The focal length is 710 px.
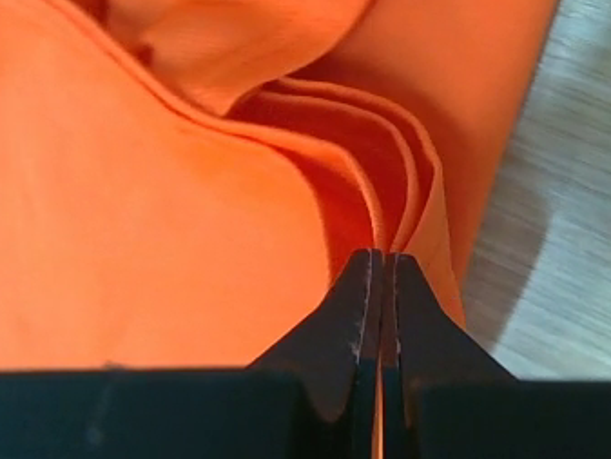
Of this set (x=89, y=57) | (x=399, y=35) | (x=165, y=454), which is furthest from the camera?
(x=89, y=57)

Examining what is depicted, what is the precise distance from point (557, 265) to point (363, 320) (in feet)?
0.328

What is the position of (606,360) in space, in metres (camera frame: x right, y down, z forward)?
(0.082, 0.036, 0.186)

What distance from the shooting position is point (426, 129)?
18.1 centimetres

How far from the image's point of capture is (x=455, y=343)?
9.3 centimetres

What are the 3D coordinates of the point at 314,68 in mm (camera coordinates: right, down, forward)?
(3, -44, 192)

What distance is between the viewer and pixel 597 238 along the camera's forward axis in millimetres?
176

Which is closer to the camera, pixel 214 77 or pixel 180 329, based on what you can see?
pixel 214 77

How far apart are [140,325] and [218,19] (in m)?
0.114

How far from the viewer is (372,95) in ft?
0.587

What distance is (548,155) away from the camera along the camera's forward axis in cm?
17.4

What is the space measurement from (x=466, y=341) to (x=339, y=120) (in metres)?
0.099

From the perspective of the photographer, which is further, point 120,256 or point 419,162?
point 120,256

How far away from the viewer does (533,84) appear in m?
0.170

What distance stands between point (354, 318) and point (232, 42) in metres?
0.113

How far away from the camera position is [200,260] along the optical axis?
0.745ft

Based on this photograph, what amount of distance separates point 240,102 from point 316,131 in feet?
0.071

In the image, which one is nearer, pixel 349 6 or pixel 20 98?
pixel 349 6

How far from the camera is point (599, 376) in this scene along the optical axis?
0.622 feet

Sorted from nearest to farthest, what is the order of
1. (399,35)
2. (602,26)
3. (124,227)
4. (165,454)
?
(165,454), (602,26), (399,35), (124,227)

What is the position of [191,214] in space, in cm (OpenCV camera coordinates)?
(-3.4, -0.5, 22.1)

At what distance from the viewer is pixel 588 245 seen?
178 mm

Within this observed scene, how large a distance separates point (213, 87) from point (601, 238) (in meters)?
0.108
